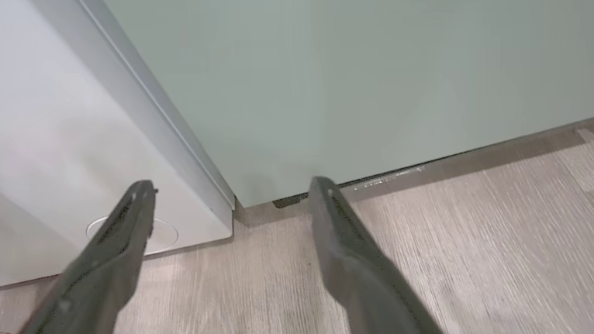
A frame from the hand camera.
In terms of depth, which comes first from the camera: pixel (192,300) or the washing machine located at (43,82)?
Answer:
The washing machine located at (43,82) is nearer.
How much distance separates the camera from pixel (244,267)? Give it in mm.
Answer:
Looks like 505 millimetres.
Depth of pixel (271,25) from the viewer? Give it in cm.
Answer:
Close to 26.0 centimetres.
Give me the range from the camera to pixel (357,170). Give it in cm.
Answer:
The camera is 43.0 centimetres from pixel (357,170).
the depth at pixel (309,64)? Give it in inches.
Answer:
Roughly 11.6 inches.
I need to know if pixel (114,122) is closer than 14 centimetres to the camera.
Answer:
Nope.
